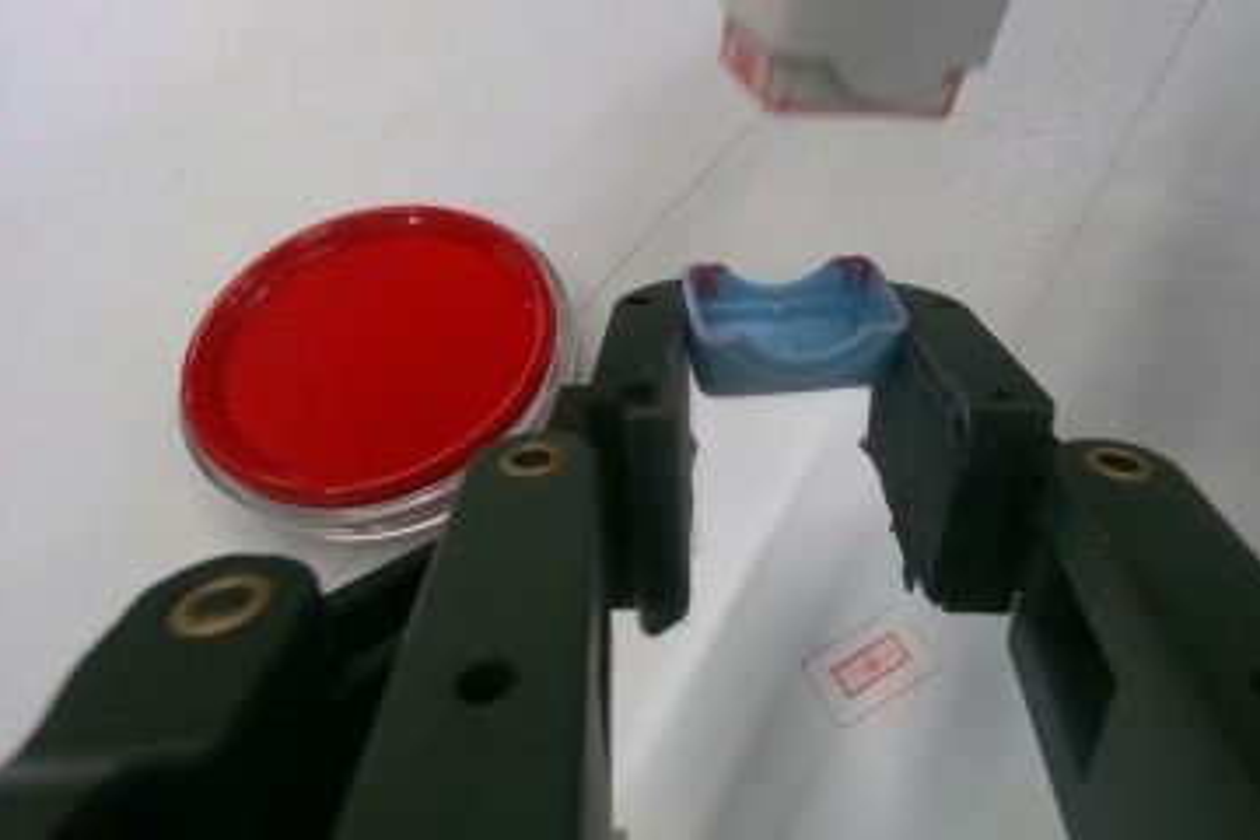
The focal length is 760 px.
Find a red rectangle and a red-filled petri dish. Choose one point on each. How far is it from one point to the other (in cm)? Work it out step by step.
Red rectangle: at (876, 656), depth: about 13.7 cm
Red-filled petri dish: at (383, 351), depth: about 15.6 cm
Gap across the image: about 11.3 cm
Depth gap = 15.6 - 13.7 = 1.9 cm
Total distance = sqrt(gap across the image^2 + depth gap^2) = sqrt(11.3^2 + 1.9^2) = 11.5 cm
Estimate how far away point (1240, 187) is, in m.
0.201
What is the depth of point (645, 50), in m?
0.232
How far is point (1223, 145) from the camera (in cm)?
21.0
